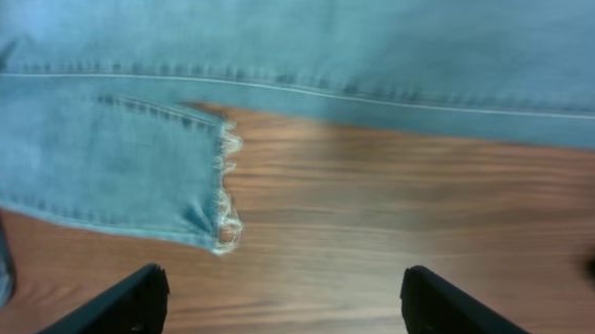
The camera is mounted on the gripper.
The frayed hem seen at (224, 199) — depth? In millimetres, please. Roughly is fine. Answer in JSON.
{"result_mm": 307}
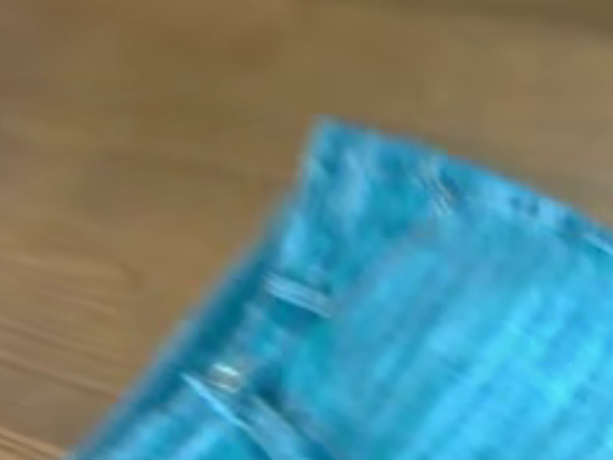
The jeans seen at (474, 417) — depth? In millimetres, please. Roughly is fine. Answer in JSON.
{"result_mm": 414}
